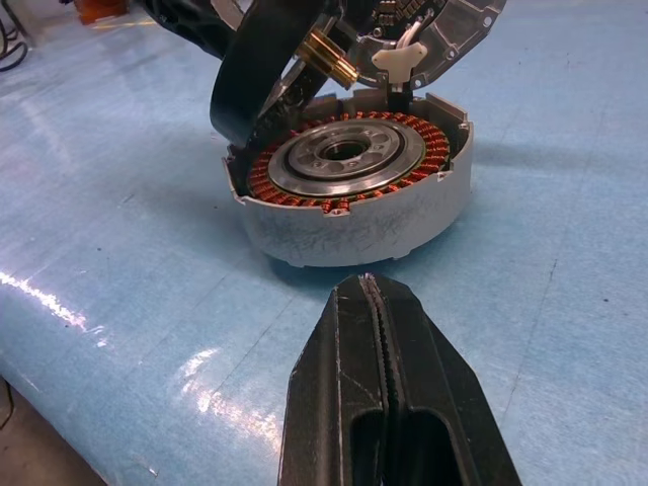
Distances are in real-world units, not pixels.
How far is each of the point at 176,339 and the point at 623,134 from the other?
21.8cm

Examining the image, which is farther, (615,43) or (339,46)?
(615,43)

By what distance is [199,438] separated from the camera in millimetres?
116

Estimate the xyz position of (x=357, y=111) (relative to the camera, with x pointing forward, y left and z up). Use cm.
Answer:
(19.1, -1.9, 6.2)

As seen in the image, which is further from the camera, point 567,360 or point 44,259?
point 44,259

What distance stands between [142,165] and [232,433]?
206 mm

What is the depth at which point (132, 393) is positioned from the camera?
0.132 meters

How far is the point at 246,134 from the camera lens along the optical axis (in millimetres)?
135

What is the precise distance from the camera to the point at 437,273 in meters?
0.144

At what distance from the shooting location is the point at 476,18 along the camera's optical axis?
5.82 inches

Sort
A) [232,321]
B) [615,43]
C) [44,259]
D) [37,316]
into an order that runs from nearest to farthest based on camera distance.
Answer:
[232,321], [37,316], [44,259], [615,43]

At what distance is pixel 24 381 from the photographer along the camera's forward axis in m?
0.148

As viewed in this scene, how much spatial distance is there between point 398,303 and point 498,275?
0.237ft

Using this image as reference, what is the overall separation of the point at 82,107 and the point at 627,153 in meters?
0.449

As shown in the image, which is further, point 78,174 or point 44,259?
point 78,174

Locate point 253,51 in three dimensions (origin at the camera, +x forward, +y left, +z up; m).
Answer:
(0.114, 0.018, 0.055)

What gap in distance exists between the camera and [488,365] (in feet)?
0.378

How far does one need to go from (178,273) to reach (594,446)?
15.3 cm

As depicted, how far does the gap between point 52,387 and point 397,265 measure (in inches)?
5.24

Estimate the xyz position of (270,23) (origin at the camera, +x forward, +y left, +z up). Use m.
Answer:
(0.109, 0.013, 0.060)

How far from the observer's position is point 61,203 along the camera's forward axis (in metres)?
0.248

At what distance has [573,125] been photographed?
200 mm

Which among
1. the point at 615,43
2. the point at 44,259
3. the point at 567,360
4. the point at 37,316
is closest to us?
the point at 567,360
